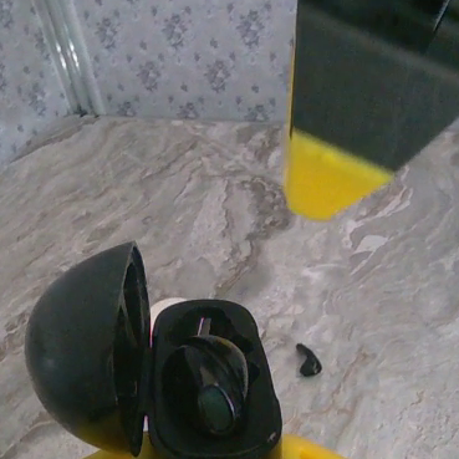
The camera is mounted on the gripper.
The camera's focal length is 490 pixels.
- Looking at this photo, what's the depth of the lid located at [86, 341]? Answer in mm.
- 67 mm.
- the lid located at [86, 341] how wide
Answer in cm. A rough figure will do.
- 2 cm.
